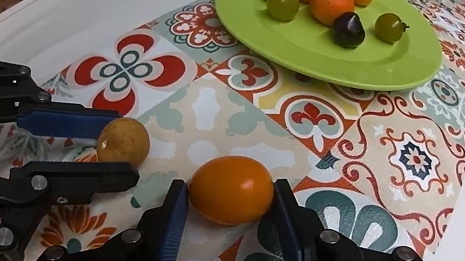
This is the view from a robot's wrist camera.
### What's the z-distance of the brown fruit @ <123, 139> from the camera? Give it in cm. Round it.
12

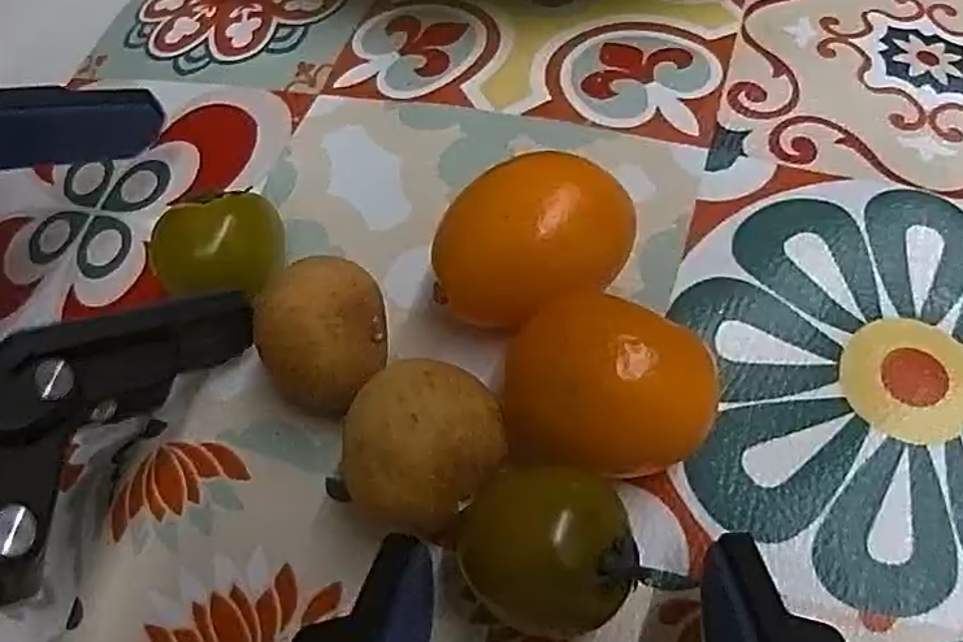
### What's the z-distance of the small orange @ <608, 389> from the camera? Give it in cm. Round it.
12

